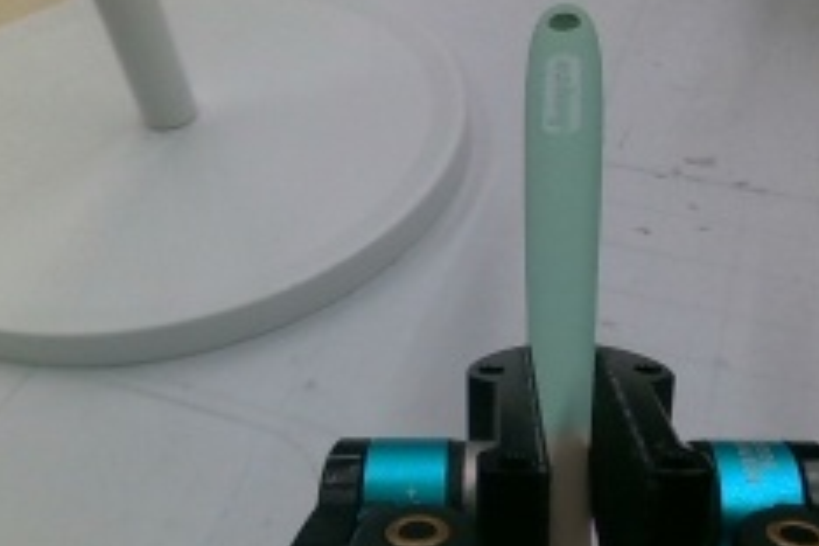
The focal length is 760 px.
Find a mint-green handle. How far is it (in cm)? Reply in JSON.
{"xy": [565, 71], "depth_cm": 12.1}
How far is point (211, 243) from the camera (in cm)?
22.3
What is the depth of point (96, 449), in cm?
19.0
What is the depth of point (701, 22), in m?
0.33
